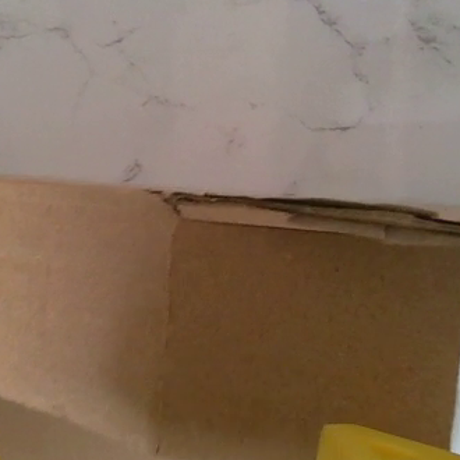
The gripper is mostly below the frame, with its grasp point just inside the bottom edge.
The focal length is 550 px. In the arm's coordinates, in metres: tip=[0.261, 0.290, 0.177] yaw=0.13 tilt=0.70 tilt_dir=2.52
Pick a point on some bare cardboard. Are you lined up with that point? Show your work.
Bare cardboard: at (187, 338)
Where the gripper would land if lowered straight down: (191, 429)
Error right in the picture ≈ 0.000 m
Error up in the picture ≈ 0.018 m
Picture right, in the arm's axes = (cos(yaw), sin(yaw)) = (cos(0.13), sin(0.13)) = (0.992, 0.130)
Picture up, in the arm's axes = (-sin(yaw), cos(yaw)) = (-0.130, 0.992)
Move = error right · picture right + error up · picture up = 0.000 · (0.992, 0.130) + 0.018 · (-0.130, 0.992) = (-0.002, 0.018) m
New position = tip + move = (0.261, 0.290) + (-0.002, 0.018) = (0.259, 0.308) m
Distance to move = √((-0.002)² + 0.018²) = 0.018 m
Lined up (within 0.02 m)? 0.018 < 0.02, so yes
